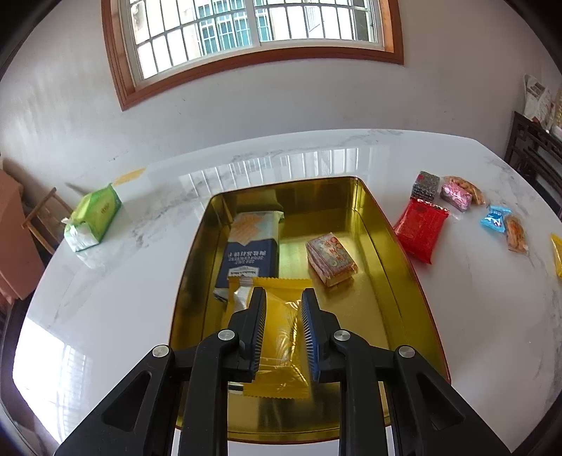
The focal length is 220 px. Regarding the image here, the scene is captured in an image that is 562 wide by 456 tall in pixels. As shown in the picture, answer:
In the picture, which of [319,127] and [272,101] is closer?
[272,101]

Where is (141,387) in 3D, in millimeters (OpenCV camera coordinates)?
(-45, 49, 46)

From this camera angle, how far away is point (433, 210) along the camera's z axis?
23.0 cm

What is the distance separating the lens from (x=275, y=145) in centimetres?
46.1

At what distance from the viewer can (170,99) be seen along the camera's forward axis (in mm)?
814

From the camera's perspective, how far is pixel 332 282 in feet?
0.614

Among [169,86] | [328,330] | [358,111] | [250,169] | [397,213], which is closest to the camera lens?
[328,330]

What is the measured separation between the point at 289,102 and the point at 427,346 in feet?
3.588

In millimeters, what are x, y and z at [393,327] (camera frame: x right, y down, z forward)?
(95, 76, 153)

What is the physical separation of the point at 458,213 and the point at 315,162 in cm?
26.3

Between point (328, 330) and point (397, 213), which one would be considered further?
point (397, 213)

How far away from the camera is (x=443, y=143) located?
0.424m

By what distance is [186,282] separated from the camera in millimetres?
162

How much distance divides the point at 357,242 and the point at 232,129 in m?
0.987

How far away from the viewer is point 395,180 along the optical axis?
1.023ft

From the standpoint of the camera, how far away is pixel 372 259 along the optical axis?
0.671 feet

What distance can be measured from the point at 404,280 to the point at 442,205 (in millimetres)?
196

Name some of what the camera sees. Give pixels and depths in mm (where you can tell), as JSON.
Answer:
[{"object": "green tissue pack", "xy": [95, 218]}, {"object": "blue cracker pack", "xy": [251, 249], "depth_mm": 213}, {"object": "gold tin", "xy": [397, 267], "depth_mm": 160}, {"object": "small square pack", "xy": [332, 258], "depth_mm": 189}, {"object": "red packet", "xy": [420, 228], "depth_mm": 213}, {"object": "blue candy", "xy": [495, 218]}]
